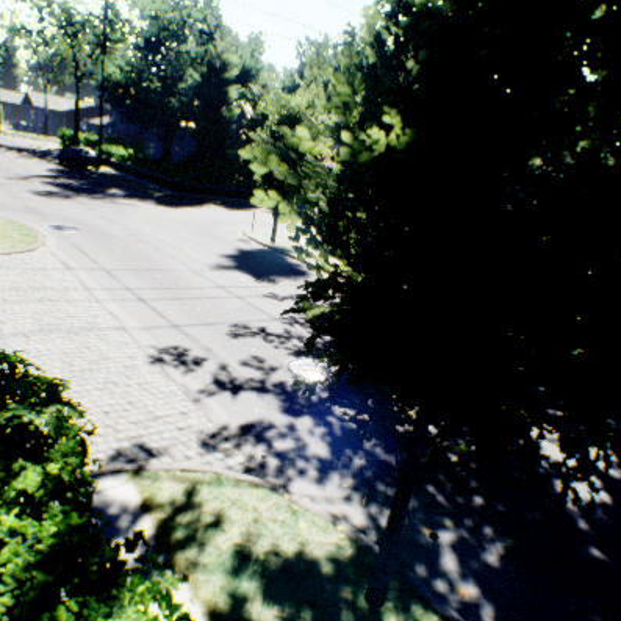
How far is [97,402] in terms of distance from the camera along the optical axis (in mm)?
7187

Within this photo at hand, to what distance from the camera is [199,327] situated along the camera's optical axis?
36.0ft

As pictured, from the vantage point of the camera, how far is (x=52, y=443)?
12.2 ft

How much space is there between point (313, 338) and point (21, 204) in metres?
21.8

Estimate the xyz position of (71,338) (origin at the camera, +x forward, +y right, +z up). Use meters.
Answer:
(9.10, -4.42, -0.52)

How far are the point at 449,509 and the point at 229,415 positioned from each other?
11.2 ft

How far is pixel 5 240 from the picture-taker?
48.8ft

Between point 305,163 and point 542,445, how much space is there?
24.0 feet

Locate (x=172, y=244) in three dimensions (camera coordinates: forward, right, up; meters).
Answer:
(18.85, -5.23, 2.47)

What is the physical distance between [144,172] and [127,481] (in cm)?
3835

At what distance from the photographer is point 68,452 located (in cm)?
333

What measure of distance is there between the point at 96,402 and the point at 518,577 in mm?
5886

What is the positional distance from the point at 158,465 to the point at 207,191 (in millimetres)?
33237

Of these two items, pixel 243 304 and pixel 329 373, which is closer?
pixel 329 373

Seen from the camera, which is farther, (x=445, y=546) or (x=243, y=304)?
(x=243, y=304)

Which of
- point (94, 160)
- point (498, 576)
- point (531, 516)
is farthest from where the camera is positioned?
point (94, 160)

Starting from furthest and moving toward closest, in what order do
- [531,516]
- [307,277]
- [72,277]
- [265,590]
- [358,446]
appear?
[307,277] → [72,277] → [358,446] → [531,516] → [265,590]

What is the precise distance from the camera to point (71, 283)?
12.2m

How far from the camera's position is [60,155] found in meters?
41.8

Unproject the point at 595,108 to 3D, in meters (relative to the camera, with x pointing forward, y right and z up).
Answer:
(3.60, 1.99, 1.41)

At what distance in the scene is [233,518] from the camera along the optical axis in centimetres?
538

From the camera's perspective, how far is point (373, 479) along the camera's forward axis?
21.9ft
